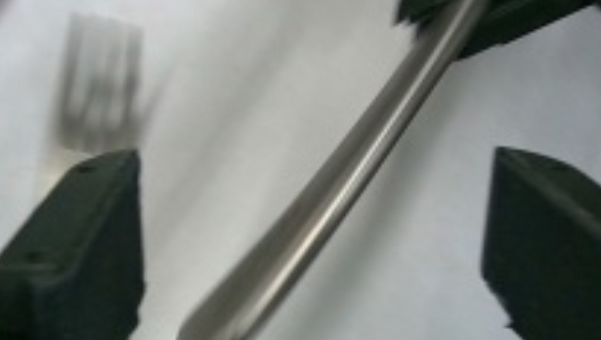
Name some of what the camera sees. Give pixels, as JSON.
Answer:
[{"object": "fork", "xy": [332, 186]}]

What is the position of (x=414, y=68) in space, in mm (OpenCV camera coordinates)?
(27, -24, 154)

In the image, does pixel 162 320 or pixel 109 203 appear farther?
pixel 162 320

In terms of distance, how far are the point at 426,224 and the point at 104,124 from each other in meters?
0.105

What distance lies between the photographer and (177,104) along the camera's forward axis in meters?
0.198

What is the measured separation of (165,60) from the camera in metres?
0.201

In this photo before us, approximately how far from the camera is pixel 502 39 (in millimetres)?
162

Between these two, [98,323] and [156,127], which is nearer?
[98,323]

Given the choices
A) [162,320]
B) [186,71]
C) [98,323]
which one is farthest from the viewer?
[186,71]

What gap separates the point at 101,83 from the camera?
0.195 m

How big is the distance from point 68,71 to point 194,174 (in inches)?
2.01

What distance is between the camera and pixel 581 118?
8.86 inches

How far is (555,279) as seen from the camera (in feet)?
0.285

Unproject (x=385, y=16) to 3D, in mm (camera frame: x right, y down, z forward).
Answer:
(29, -53, 221)

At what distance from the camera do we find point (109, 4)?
0.202 metres

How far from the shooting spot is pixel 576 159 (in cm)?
22.0

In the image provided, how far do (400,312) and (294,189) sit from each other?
49mm

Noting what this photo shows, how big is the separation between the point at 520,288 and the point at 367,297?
0.102 metres
